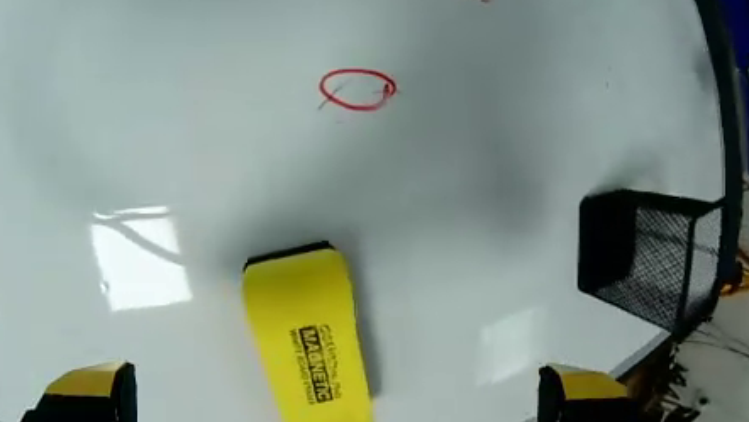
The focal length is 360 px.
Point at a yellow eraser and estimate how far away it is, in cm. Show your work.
Pixel: (297, 292)
Edge pixels: (261, 357), (356, 336)
Apparent span = √((356 − 261)² + (357 − 336)²) = 97 px
Actual span ≈ 4.6 cm
Distance from the camera = focal length × actual span ÷ apparent span = 360 × 4.6 ÷ 97 = 17.1 cm
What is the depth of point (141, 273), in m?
0.167
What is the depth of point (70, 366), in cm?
16.4
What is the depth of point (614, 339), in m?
0.240
